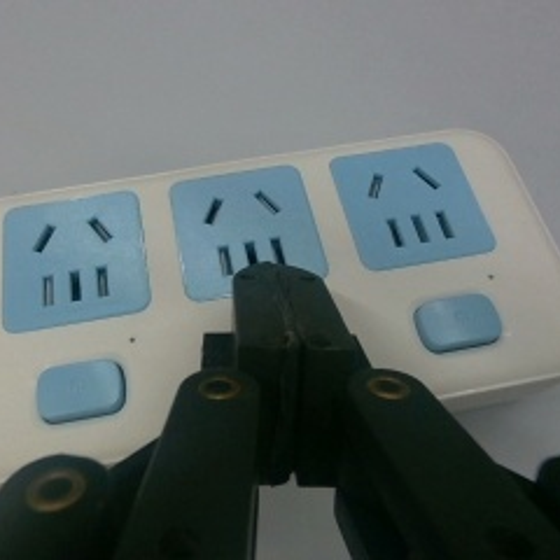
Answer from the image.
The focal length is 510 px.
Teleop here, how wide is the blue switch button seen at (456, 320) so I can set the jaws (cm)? 1.2cm.
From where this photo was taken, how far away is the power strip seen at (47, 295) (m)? 0.118m.
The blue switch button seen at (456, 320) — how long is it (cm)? 1.8cm.
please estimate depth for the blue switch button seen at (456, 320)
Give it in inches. 4.4in.
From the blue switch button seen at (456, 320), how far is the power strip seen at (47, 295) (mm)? 92mm.
